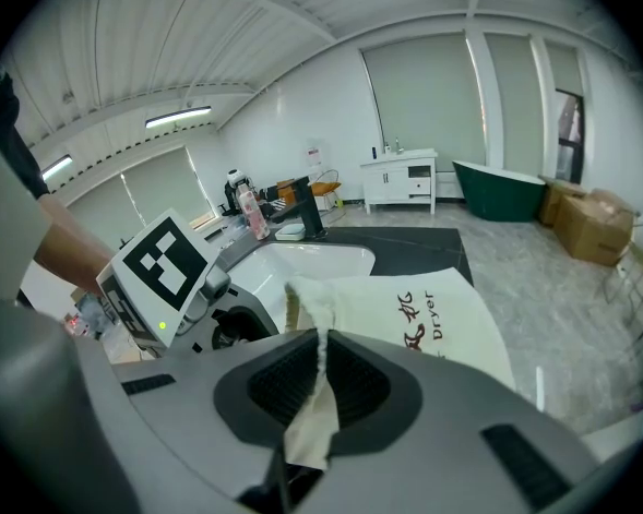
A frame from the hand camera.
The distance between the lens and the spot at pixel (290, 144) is 281 cm.
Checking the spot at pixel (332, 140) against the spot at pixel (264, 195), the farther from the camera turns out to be the spot at pixel (264, 195).
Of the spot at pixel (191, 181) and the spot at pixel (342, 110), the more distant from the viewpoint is the spot at pixel (191, 181).
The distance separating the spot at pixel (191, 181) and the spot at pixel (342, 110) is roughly 395 cm.
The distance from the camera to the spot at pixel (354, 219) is 234 cm.
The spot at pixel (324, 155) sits 263 cm from the camera.
